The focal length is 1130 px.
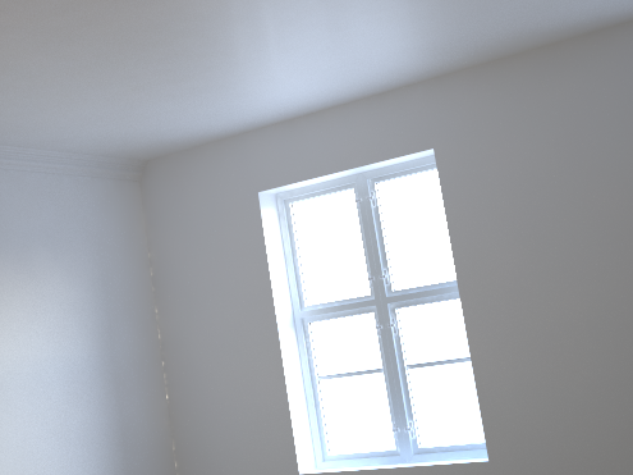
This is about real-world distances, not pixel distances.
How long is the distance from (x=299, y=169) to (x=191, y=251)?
0.96 metres

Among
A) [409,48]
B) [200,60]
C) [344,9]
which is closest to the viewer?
[344,9]

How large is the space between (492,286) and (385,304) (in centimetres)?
79

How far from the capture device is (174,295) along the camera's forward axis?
7.38 m

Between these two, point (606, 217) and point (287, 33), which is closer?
point (287, 33)

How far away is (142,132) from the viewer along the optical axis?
21.8 ft

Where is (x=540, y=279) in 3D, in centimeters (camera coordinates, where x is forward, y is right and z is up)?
(612, 116, -21)

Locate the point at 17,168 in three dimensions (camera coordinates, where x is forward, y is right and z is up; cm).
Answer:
(657, -177, 41)

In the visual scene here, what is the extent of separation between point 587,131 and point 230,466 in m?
2.97

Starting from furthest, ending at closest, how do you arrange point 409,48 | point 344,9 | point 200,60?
point 409,48, point 200,60, point 344,9

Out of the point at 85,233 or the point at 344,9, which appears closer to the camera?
the point at 344,9

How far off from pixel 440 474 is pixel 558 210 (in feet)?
5.17

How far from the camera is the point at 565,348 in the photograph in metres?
6.05

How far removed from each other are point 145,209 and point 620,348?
3.19 meters

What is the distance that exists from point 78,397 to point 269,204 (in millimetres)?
1668

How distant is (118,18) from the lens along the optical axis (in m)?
4.50

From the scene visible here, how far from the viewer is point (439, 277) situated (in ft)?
22.0

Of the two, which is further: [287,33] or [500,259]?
[500,259]

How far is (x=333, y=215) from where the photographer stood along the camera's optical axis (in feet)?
23.2

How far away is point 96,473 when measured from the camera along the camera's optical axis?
6.72 m

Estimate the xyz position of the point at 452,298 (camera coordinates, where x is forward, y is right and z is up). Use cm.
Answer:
(663, 76, -34)

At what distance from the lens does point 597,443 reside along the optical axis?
5.96 meters

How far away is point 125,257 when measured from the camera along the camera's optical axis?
7297mm
